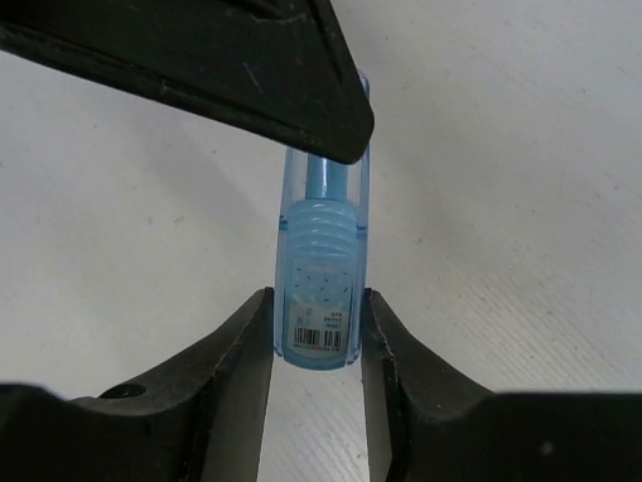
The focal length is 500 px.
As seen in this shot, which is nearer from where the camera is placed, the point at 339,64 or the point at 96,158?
the point at 339,64

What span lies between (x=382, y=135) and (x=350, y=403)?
0.143 meters

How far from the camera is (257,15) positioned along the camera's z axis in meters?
0.097

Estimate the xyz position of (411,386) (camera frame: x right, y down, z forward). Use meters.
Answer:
(0.014, 0.023, 0.078)

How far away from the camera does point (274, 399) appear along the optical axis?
254 millimetres

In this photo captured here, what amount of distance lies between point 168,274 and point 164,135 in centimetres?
8.7

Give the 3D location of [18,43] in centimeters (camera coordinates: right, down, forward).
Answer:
(-4.6, -3.0, 7.7)

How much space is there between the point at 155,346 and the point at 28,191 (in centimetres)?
14.1

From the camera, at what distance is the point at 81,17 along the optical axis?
0.280 feet

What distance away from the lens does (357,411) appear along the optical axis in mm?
242

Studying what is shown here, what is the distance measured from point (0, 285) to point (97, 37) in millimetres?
286

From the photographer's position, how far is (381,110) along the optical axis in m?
0.276

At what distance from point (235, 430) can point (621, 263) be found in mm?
213

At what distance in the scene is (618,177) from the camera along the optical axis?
0.775 ft

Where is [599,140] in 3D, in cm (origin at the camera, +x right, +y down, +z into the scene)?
(14.0, -5.1, 24.3)

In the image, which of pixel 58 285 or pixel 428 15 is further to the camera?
pixel 58 285

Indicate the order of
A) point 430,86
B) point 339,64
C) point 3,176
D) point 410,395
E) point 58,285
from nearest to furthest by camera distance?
point 410,395 → point 339,64 → point 430,86 → point 58,285 → point 3,176

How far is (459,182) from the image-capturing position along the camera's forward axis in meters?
0.256

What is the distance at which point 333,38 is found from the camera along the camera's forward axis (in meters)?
0.103

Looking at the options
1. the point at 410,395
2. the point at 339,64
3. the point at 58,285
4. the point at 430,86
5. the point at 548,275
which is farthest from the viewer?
the point at 58,285

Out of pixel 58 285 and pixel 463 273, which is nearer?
pixel 463 273

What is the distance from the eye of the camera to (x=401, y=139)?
269 mm

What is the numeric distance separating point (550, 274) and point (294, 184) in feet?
0.507
